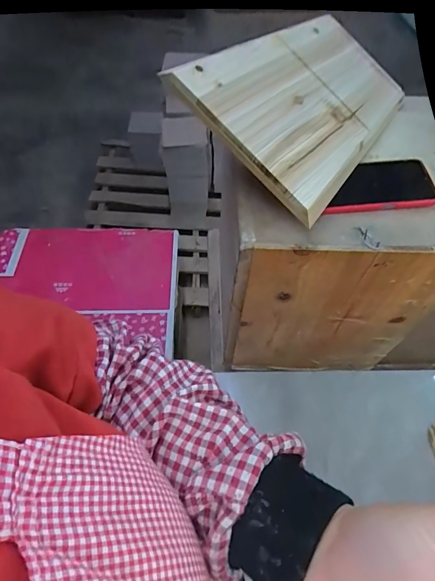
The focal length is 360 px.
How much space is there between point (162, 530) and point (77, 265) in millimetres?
1265

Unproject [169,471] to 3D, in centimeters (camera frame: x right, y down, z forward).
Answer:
(-3.1, 11.6, 22.9)

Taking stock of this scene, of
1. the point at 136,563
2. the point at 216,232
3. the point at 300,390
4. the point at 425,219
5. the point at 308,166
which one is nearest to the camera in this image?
the point at 136,563

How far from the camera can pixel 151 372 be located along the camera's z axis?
26.3 cm

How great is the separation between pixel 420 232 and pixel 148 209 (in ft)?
5.117

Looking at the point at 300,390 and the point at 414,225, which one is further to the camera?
the point at 300,390

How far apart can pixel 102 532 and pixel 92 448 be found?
37 mm

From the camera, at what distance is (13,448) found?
0.142 meters

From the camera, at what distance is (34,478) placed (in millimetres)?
143

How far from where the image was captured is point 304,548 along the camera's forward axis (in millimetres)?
180

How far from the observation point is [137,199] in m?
1.899

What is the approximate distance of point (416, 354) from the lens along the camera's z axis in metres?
0.688

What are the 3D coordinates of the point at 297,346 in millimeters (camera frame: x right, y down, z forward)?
(143, 99, 631)

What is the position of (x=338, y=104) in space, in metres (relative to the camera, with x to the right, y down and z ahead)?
(0.163, -0.251, 0.479)

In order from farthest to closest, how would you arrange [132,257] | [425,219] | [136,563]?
1. [132,257]
2. [425,219]
3. [136,563]

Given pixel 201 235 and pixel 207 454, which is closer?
pixel 207 454

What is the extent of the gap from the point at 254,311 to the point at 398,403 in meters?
0.360

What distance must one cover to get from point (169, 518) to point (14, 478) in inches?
3.30

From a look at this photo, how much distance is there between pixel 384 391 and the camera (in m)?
0.671

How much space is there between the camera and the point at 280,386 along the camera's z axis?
0.692 meters

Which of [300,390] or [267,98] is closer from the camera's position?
[267,98]

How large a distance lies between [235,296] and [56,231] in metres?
0.993

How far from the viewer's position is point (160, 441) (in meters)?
0.239
